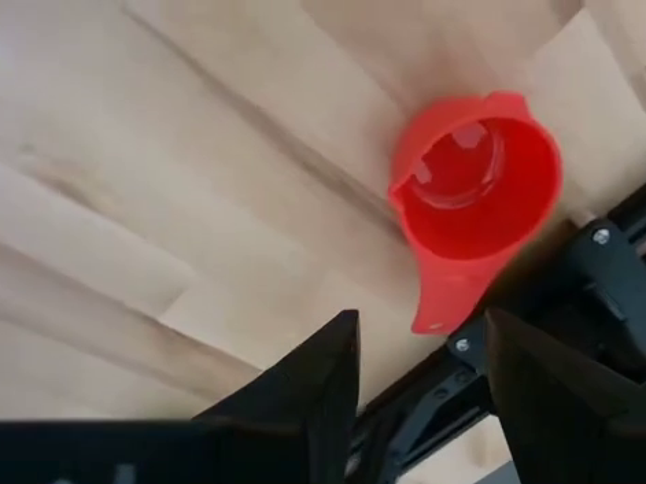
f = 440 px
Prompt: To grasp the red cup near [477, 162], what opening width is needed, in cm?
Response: 7.6 cm

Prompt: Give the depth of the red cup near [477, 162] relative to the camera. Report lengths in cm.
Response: 22.8 cm

